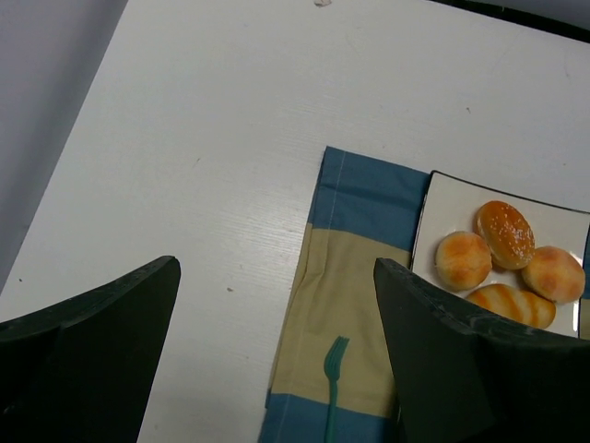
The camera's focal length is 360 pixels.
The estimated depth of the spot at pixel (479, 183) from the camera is forty-eight centimetres.
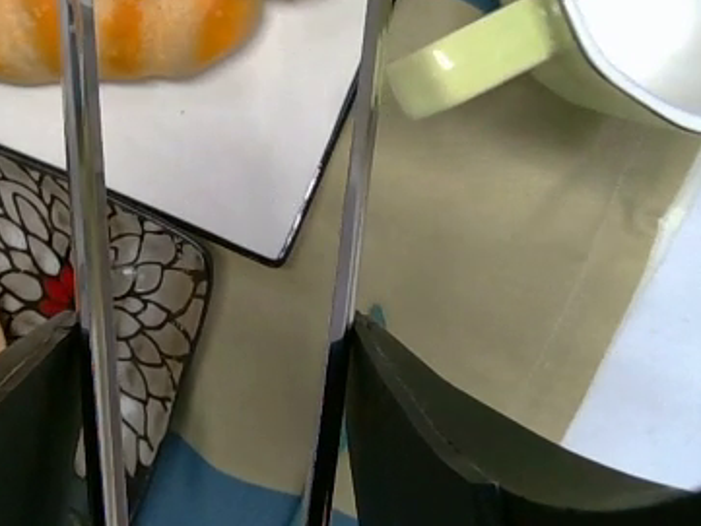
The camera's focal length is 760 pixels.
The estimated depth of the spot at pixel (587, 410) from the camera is thirty centimetres.
